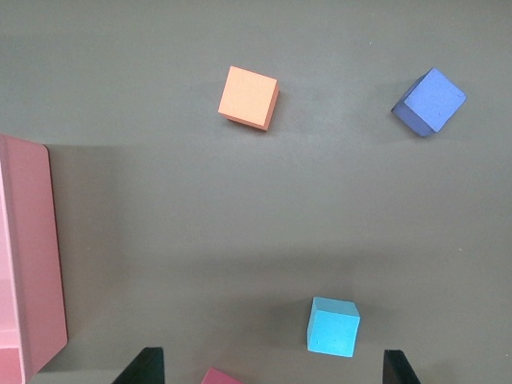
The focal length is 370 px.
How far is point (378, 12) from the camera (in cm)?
50.7
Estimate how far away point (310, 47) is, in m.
0.51
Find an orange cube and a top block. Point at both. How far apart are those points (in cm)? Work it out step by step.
Orange cube: at (250, 92), depth ≈ 45.5 cm
Top block: at (433, 98), depth ≈ 46.2 cm
Difference across the image ≈ 22.8 cm
Depth difference = 46.2 - 45.5 = 0.7 cm
Straight-line distance = √(difference across the image² + depth difference²) = √(22.8² + 0.7²) = 22.8 cm
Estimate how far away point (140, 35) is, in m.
0.50
